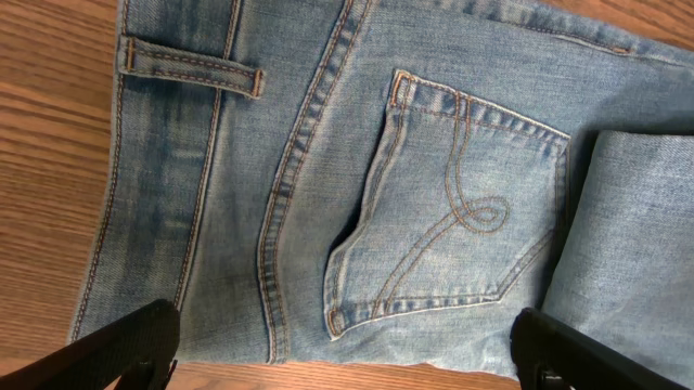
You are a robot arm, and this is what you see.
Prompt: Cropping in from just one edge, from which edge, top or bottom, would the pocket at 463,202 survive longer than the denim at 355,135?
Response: top

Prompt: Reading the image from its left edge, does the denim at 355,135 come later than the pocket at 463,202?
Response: no

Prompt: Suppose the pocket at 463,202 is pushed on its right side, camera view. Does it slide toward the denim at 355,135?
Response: yes

